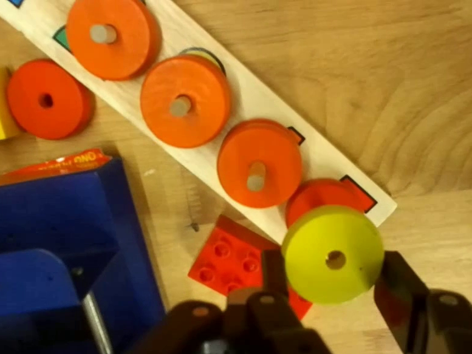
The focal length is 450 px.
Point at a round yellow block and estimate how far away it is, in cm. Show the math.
Pixel: (323, 279)
Endpoints: (285, 263), (383, 246)
Span in pixels = sqrt((383 - 285)**2 + (263 - 246)**2) = 99 px
Real span ~ 3.5 cm
Depth = focal length * real span / span in pixels = 450 * 3.5 / 99 = 15.9 cm
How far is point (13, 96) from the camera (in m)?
0.208
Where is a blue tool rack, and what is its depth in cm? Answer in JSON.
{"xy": [116, 200], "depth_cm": 21.2}
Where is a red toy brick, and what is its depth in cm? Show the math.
Pixel: (226, 257)
Endpoints: (218, 291), (250, 231)
Span in pixels = sqrt((250 - 218)**2 + (291 - 231)**2) = 68 px
Real span ~ 3.6 cm
Depth = focal length * real span / span in pixels = 450 * 3.6 / 68 = 23.8 cm
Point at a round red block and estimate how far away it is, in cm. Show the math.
Pixel: (320, 194)
Endpoints: (286, 206), (351, 191)
Span in pixels = sqrt((351 - 286)**2 + (206 - 191)**2) = 67 px
Real span ~ 3.1 cm
Depth = focal length * real span / span in pixels = 450 * 3.1 / 67 = 20.8 cm
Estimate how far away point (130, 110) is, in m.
0.212
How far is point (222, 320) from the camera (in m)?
0.122
